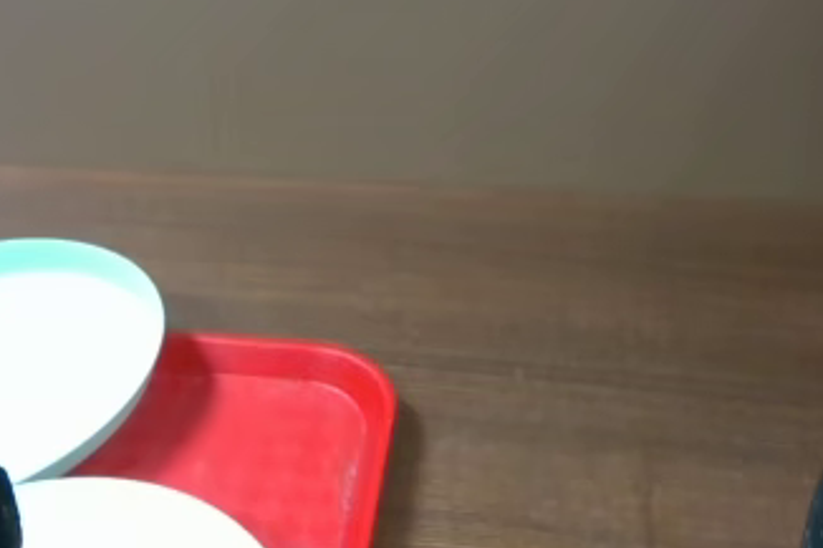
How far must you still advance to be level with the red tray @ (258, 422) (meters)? about 0.232 metres
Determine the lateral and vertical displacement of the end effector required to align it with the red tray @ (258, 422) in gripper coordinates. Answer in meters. 0.073 metres to the left, 0.180 metres down
